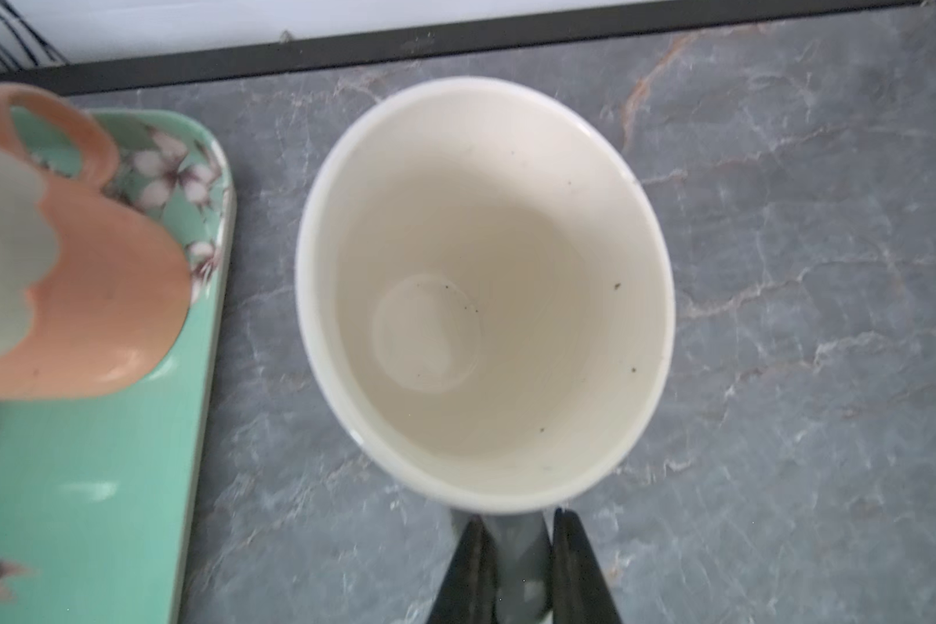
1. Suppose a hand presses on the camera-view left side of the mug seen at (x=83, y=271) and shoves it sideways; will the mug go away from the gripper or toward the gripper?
toward the gripper
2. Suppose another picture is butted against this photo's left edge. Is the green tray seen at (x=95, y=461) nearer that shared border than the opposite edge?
yes
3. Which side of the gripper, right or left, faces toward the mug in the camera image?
left
